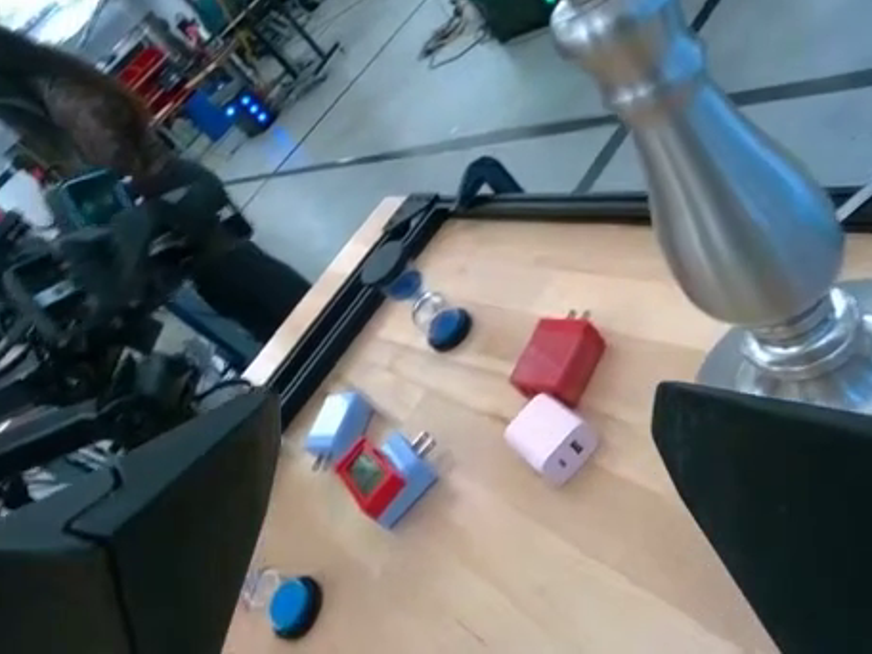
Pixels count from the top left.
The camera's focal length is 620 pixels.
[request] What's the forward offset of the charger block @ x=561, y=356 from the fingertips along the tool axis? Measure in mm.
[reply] 283 mm more.
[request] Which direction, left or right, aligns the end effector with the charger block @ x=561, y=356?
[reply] Right, I think.
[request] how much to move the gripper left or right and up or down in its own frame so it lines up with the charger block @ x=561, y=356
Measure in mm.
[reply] The gripper should go 86 mm to the right and 121 mm down.
